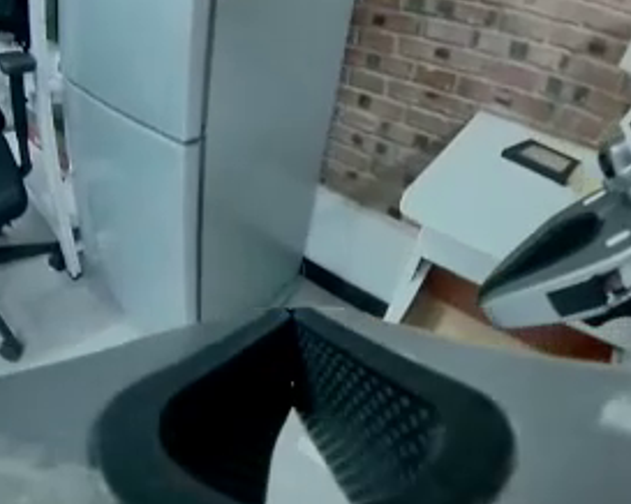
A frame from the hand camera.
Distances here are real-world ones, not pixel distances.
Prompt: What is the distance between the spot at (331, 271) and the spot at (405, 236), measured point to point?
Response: It comes to 314 mm.

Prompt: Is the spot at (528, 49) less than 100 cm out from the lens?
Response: Yes.

